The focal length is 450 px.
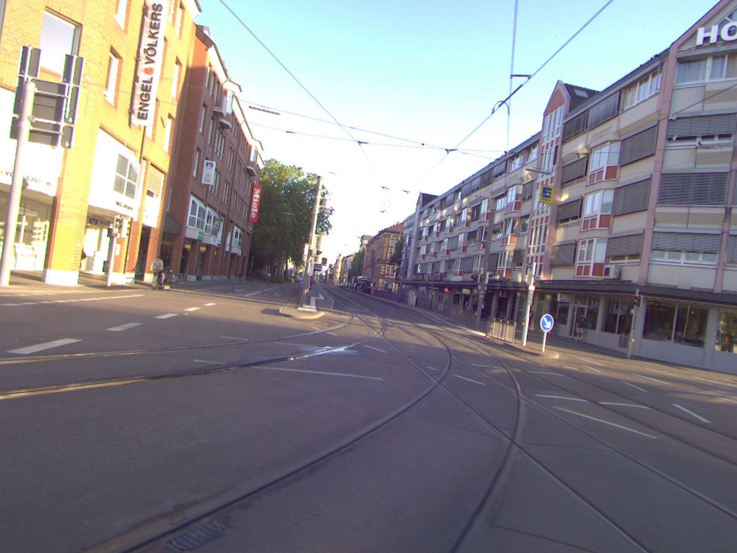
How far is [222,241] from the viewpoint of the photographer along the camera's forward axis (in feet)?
157

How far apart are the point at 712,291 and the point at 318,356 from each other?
22.6 m

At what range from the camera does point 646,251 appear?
2406 centimetres

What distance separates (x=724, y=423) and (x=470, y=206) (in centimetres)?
4879

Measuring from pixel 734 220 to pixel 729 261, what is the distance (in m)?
1.98

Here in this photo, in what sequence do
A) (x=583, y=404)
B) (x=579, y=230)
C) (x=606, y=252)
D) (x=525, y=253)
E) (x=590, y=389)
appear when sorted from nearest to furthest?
(x=583, y=404) < (x=590, y=389) < (x=606, y=252) < (x=579, y=230) < (x=525, y=253)

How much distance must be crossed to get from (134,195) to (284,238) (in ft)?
170

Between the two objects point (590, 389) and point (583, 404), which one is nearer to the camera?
point (583, 404)

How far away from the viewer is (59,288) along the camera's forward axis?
666 inches

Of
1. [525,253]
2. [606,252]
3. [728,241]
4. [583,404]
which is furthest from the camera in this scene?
[525,253]

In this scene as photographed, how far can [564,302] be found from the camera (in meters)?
34.6

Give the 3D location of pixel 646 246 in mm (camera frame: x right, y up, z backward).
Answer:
(14989, 1538, -24086)

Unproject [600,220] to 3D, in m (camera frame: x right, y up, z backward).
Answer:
(14.86, 3.48, -28.79)

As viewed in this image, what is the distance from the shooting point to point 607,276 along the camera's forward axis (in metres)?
26.9

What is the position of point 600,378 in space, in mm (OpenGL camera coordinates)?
(6342, -2679, -12155)

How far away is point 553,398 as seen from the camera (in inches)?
319

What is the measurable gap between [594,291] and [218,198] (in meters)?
33.1

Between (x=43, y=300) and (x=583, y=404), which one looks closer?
(x=583, y=404)

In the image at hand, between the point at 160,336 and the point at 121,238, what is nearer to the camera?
the point at 160,336

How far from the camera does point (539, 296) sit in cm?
3604

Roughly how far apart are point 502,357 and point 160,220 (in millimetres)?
23187

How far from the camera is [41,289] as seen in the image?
1548cm

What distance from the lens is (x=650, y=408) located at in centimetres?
870
